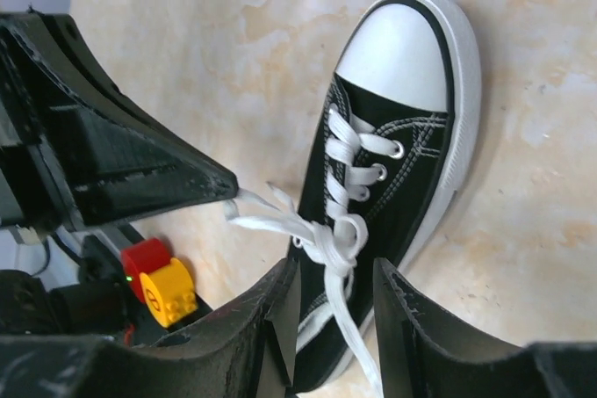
- How far apart are the fingertips and the sneaker at <394, 141>? Use a full sentence.
- The Euclidean distance from the gripper fingertips to the sneaker at <394, 141> is 8.0 cm.
- Estimate the left/right move needed to align the gripper with the white toe cap at <392, 65>. Use a full sentence.
- The lateral shift required before the jaws line up with the white toe cap at <392, 65> is 2.8 cm right.
- How far forward until the jaws are level with the white toe cap at <392, 65>? Use a full sentence.
- Along the tool axis, the white toe cap at <392, 65> sits beyond the tool tip by 9.8 cm.
